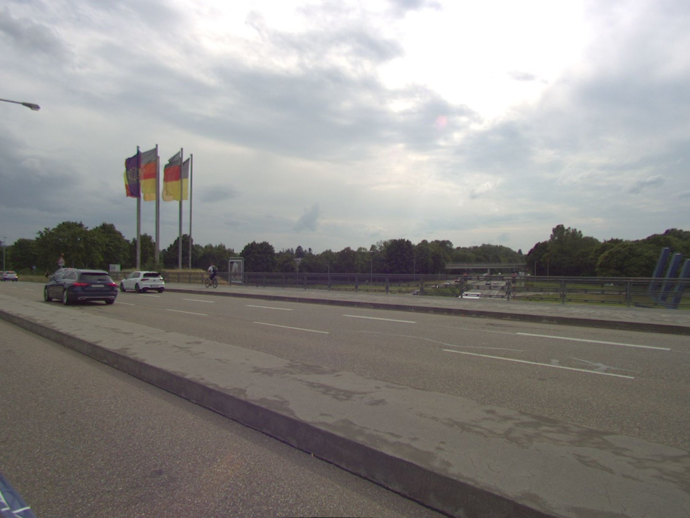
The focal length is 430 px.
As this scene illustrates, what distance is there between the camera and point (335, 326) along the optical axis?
1171 cm

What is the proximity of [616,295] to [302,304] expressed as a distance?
1276cm

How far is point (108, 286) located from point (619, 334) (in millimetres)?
16555

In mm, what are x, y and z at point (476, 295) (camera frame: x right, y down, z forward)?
(6016, 1631, 20030)

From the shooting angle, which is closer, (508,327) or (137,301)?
(508,327)

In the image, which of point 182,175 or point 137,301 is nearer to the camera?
point 137,301

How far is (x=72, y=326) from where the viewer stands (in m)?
8.77

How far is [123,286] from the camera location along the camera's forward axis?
16208 mm

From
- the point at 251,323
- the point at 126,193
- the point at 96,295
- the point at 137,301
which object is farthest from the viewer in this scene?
the point at 126,193

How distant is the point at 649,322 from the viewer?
39.6ft

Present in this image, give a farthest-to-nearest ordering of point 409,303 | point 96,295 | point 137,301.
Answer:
point 137,301 > point 409,303 > point 96,295

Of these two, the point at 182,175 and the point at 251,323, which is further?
the point at 182,175

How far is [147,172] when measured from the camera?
6338 cm

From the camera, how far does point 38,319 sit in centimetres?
1025

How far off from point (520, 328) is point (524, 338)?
2.26 m

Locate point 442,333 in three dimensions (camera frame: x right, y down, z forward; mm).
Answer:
(2445, 1812, 10974)

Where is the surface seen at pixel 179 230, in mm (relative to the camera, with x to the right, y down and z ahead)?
(-25663, -4221, 65681)

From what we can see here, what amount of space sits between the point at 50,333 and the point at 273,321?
19.7ft

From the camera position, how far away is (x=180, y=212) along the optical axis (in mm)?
65847

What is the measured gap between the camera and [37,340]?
28.0ft

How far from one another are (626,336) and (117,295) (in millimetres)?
16409

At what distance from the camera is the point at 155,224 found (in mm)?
63816

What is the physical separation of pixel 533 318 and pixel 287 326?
7853mm
